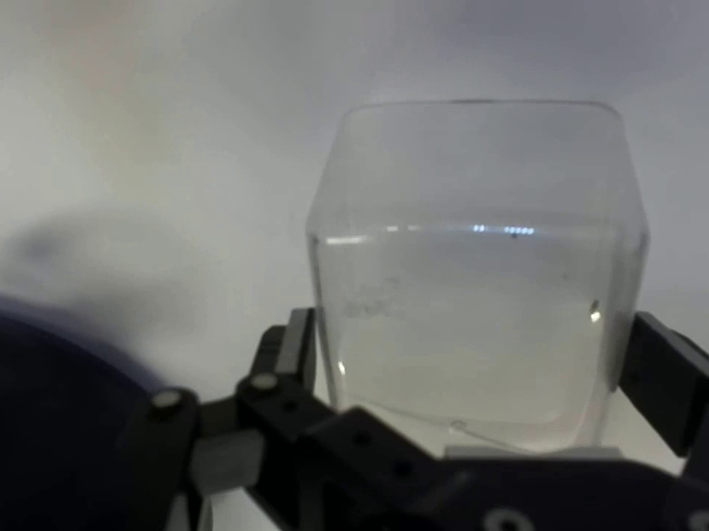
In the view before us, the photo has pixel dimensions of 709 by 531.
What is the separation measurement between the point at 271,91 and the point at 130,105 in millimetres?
55

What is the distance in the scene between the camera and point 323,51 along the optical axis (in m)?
0.17

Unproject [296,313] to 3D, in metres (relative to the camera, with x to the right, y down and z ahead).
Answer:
(-0.016, 0.013, 0.152)

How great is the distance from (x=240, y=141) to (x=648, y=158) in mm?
137

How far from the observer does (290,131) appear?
191mm

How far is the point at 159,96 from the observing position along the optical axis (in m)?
0.20

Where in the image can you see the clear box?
(477,184)

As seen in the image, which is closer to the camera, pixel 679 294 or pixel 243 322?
pixel 679 294

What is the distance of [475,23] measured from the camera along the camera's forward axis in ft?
0.52

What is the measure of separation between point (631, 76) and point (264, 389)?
137 mm

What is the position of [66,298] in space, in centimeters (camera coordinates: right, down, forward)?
(-13.9, 1.6, 26.4)

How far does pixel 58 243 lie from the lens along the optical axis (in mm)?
244

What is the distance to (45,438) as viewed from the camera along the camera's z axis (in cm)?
23.5

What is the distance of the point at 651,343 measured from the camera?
0.461 feet

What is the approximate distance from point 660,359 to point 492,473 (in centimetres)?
7.1

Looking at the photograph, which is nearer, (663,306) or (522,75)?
(522,75)

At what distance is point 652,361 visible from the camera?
0.457ft
